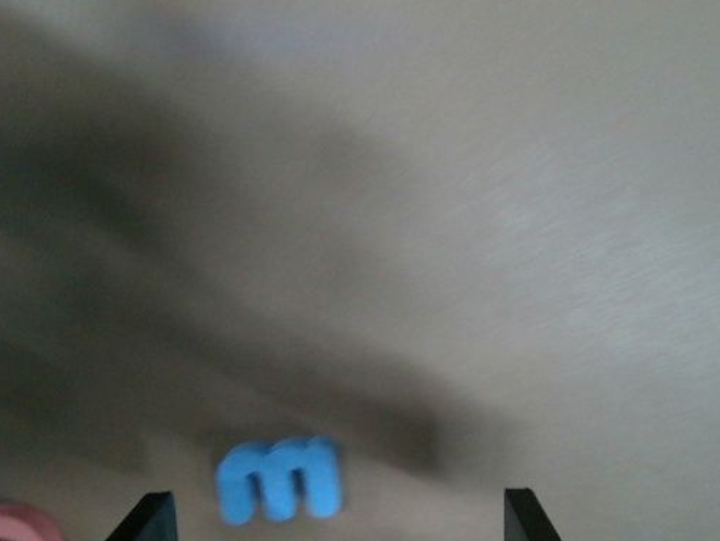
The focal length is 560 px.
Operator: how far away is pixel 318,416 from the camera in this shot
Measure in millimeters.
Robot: 174 mm
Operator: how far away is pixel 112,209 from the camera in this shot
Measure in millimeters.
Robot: 170 mm
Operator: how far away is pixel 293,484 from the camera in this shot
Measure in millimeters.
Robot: 176 mm
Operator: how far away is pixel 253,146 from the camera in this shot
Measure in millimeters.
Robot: 166 mm
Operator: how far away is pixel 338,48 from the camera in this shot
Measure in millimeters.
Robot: 162 mm
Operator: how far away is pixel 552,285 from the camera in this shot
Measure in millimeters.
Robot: 166 mm
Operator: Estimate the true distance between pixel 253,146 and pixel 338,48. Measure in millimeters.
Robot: 37 mm
